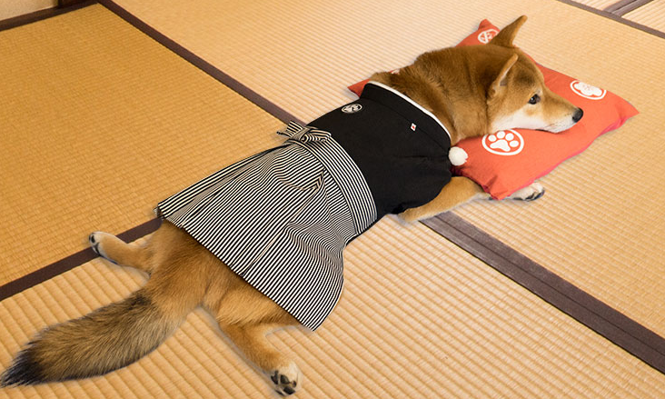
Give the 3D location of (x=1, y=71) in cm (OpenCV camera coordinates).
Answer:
(-132, -51, 236)

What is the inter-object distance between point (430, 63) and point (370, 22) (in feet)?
3.67

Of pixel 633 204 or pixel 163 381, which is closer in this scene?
pixel 163 381

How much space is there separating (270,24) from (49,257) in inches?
63.9

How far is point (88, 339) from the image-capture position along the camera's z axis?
4.27ft

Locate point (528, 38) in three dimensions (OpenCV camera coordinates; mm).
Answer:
(920, -755, 2808)

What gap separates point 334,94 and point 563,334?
4.23ft

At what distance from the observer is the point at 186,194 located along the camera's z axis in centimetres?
157

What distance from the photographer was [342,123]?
1.73m

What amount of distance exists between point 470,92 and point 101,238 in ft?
3.93

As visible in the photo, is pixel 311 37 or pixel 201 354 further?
pixel 311 37

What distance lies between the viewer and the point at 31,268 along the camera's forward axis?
65.8 inches

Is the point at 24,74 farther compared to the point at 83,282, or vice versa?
the point at 24,74

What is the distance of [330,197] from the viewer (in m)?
1.59

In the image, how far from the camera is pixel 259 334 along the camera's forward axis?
1.49 m

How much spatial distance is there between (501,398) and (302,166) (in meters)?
0.78

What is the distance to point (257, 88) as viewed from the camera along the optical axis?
2441 millimetres

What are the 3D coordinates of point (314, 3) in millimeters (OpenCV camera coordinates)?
(-92, -1015, 3079)

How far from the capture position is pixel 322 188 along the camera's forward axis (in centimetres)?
158

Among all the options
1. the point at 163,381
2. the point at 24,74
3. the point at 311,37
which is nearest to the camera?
the point at 163,381

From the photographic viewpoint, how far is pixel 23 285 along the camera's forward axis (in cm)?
162

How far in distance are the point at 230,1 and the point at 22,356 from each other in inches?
87.3

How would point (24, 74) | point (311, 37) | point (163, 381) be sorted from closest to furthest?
point (163, 381)
point (24, 74)
point (311, 37)
